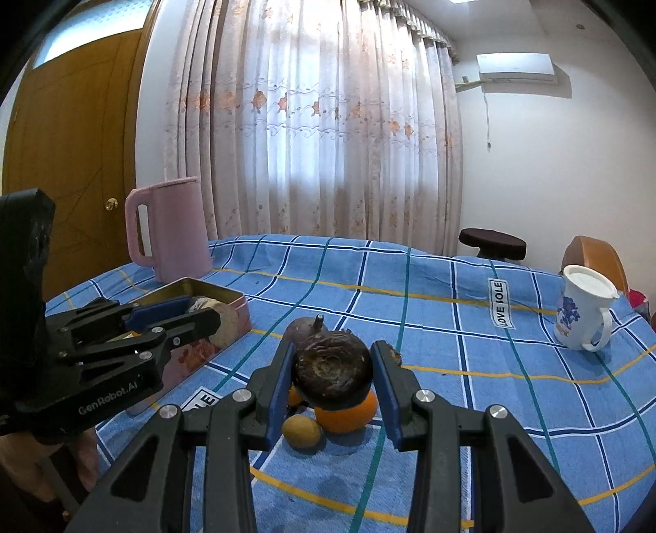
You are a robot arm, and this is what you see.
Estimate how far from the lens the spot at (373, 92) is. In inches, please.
roughly 49.3 in

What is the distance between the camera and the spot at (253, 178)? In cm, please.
roughly 107.3 cm

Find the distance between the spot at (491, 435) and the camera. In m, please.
roughly 0.054 m

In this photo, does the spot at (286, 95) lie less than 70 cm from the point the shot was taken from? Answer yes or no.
no

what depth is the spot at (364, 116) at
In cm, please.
roughly 127.2 cm

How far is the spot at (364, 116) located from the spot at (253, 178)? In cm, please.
roughly 79.2 cm

